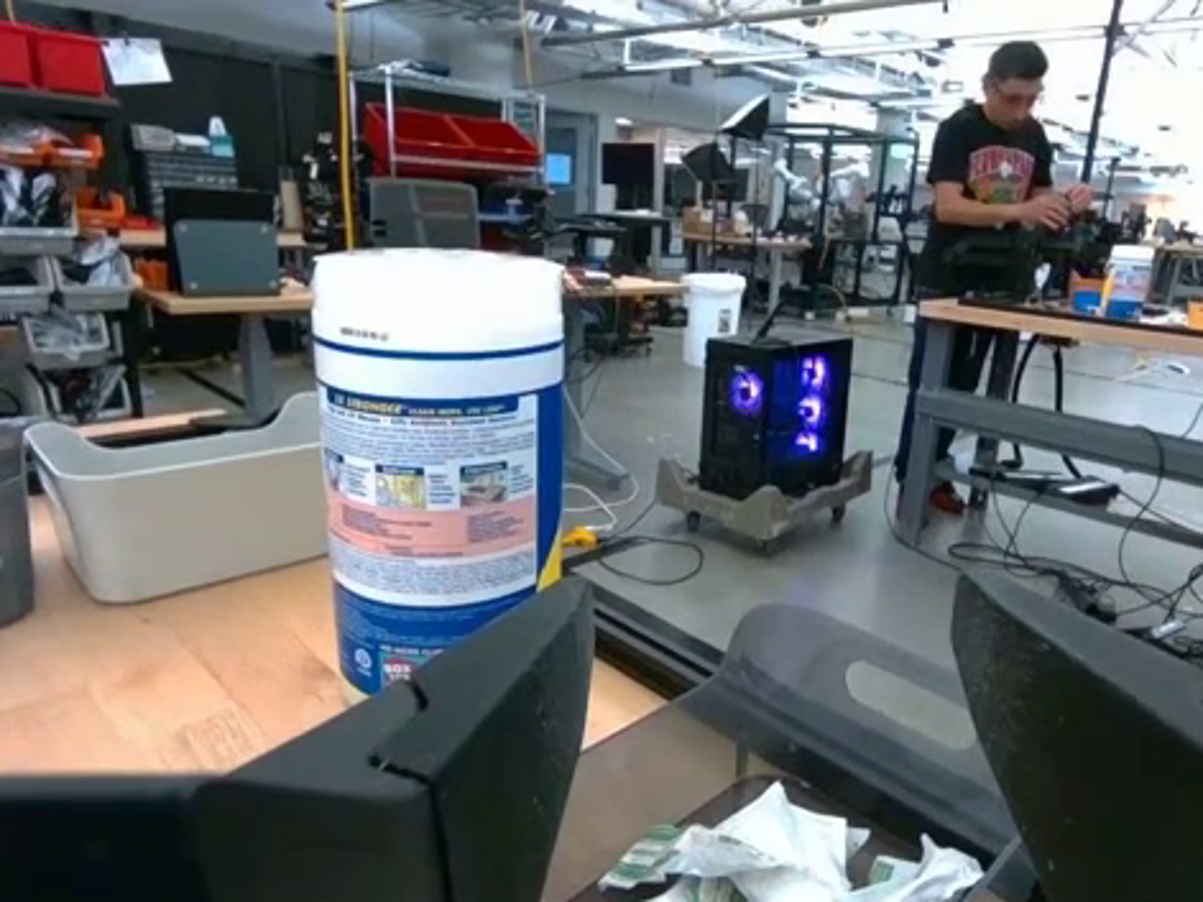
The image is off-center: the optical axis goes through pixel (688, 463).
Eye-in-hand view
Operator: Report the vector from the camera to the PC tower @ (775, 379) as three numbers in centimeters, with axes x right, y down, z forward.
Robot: [24.4, -23.6, 234.5]
